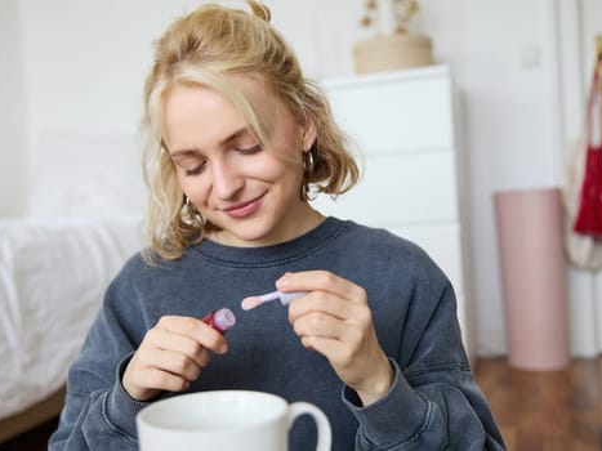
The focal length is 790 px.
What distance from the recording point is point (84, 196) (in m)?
2.73

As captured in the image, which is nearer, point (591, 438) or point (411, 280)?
point (411, 280)

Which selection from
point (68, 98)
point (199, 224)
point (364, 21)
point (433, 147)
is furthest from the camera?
point (68, 98)

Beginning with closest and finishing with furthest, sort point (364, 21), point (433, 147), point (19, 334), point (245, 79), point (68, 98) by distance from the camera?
point (245, 79) → point (19, 334) → point (433, 147) → point (364, 21) → point (68, 98)

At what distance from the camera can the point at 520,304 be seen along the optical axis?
2.57 metres

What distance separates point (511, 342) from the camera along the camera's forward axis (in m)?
2.63

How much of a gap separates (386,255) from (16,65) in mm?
3019

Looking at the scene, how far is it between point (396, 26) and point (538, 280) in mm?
945

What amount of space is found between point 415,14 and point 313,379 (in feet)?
7.60

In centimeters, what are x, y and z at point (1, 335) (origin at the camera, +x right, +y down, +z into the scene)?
(-60, 22, 158)

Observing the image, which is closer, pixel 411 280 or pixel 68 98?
pixel 411 280

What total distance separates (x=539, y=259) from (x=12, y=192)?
212 centimetres

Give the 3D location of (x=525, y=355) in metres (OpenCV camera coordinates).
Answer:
(0.72, 0.42, 2.57)

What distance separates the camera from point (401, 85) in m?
2.31

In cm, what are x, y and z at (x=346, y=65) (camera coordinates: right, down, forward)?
(16, -58, 290)

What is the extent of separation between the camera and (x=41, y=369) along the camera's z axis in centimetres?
168

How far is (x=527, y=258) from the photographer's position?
8.36ft

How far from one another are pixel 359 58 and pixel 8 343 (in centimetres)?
144

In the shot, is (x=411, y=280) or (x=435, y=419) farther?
(x=411, y=280)

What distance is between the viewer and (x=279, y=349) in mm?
685

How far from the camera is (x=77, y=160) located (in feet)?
9.39

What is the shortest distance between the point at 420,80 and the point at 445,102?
96 millimetres

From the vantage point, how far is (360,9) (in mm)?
2861
